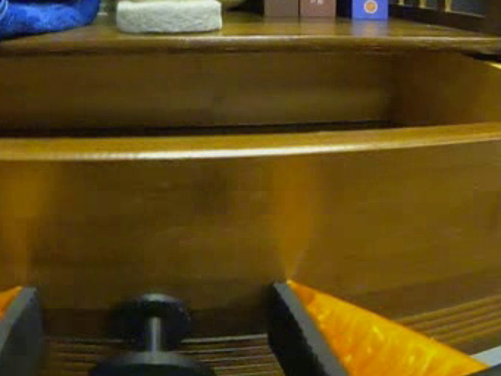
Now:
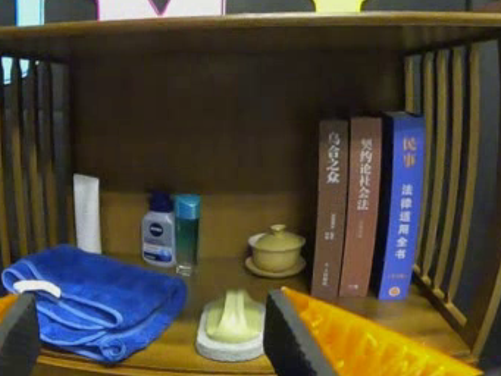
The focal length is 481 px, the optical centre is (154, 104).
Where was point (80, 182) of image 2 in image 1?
out of view
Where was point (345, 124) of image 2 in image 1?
out of view
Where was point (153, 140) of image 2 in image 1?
out of view
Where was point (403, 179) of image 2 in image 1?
out of view
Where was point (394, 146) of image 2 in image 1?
out of view
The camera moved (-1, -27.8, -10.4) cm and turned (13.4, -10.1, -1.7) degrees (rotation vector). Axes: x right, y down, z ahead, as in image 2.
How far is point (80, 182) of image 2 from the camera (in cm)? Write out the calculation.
In image 1: out of view, so can't triangulate
Estimated depth ~ 71.8 cm
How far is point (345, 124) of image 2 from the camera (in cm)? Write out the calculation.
In image 1: out of view, so can't triangulate
Estimated depth ~ 54.6 cm
